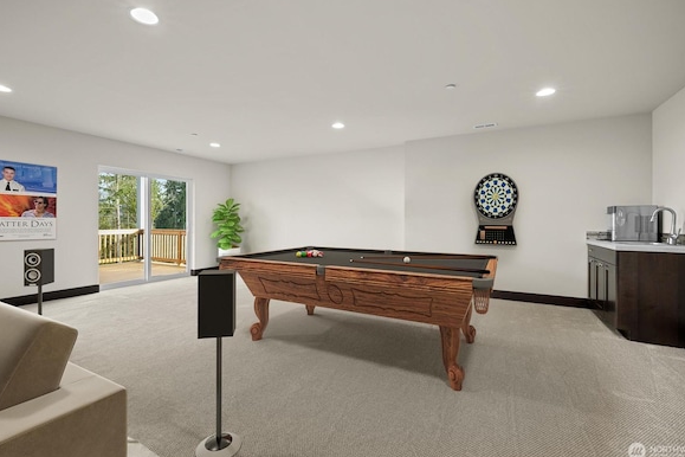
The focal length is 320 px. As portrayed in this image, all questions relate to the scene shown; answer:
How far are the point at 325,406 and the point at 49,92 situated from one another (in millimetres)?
4143

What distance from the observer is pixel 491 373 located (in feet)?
8.24

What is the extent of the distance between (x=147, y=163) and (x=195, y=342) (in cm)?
421

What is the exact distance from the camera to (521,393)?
222 cm

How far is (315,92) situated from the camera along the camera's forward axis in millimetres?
3400

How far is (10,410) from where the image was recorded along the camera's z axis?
97 cm

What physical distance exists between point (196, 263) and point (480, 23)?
655 centimetres

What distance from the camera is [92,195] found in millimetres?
5096

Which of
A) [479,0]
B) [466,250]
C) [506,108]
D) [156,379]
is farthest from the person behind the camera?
[466,250]

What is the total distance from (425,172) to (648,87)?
273 cm

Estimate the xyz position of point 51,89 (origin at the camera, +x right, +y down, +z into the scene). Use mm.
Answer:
(-2997, -1432, 3243)

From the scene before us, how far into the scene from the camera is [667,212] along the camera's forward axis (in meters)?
3.63

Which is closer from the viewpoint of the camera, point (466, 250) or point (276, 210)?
point (466, 250)

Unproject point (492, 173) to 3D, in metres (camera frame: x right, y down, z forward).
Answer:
(2.24, -0.82, 4.84)

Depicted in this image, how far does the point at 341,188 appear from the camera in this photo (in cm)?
632

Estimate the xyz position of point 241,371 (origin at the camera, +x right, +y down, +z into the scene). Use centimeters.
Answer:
(-78, 110, 251)

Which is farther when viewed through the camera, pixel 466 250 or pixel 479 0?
pixel 466 250

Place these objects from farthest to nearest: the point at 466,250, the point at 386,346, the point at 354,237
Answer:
the point at 354,237, the point at 466,250, the point at 386,346

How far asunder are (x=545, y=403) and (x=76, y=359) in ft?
11.7

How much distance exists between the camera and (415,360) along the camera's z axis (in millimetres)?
2726

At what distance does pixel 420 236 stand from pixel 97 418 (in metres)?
4.81

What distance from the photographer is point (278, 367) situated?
2.58m

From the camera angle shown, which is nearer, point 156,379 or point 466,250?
point 156,379
